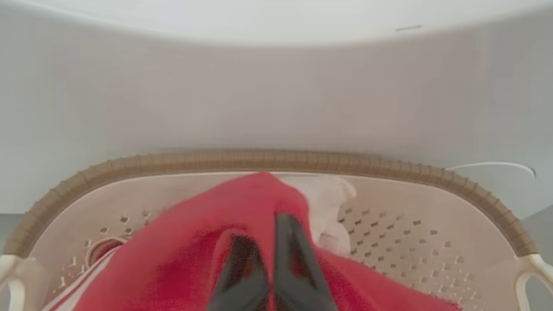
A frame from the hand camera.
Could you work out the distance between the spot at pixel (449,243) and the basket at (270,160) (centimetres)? 13.5 cm.
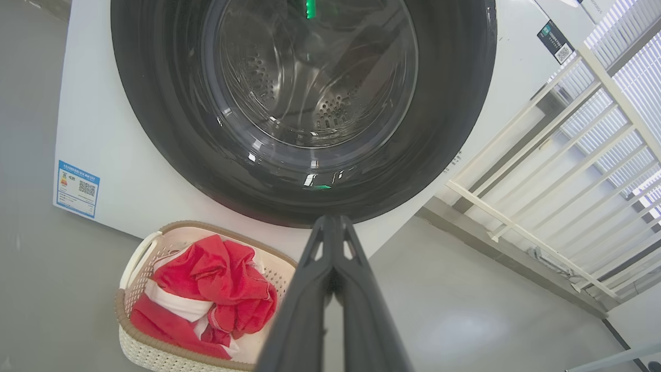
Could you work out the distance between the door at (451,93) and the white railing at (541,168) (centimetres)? 164.1 cm.
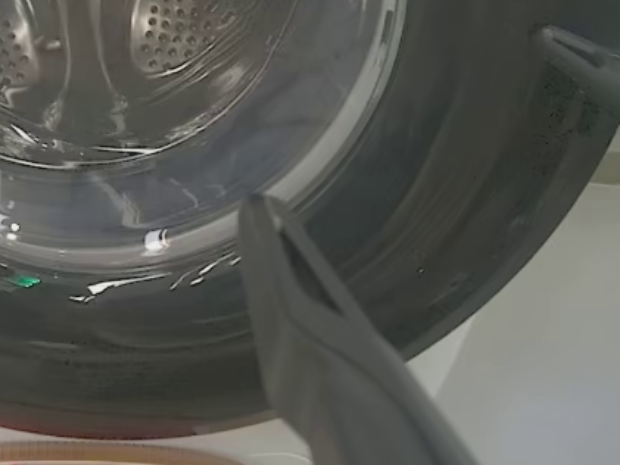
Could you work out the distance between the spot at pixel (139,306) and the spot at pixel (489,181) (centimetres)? 21.0 cm.
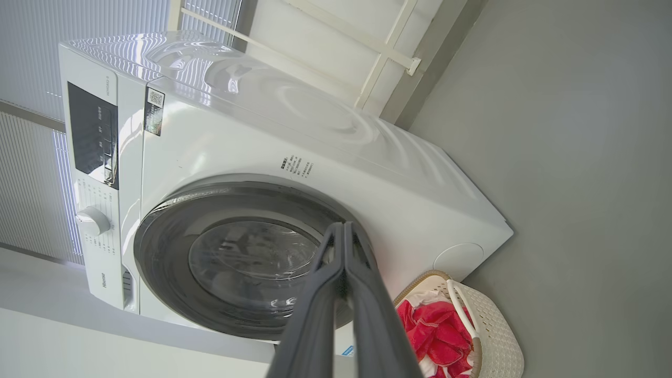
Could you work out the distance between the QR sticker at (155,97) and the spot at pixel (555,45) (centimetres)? 84.8 cm.
